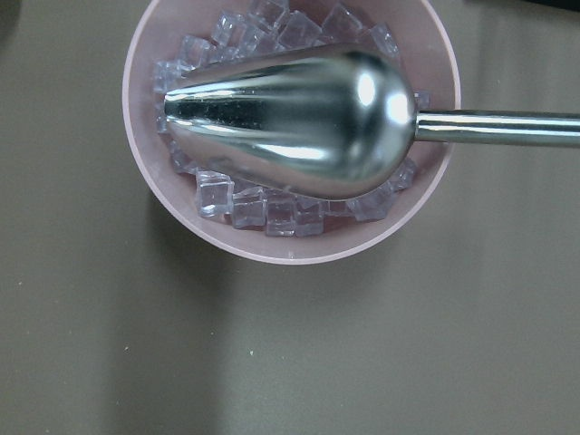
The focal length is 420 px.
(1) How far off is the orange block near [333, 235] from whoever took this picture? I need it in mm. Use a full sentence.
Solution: I can't tell, because I don't see any orange block.
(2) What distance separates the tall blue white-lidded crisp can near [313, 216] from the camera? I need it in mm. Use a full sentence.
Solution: I can't see the tall blue white-lidded crisp can here.
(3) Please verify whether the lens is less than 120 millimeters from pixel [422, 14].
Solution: no
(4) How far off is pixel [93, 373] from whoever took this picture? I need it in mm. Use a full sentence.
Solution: The range from the camera to pixel [93, 373] is 332 millimeters.
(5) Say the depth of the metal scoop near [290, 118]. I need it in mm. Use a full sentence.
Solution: Looking through the camera, the metal scoop near [290, 118] is about 235 millimeters away.
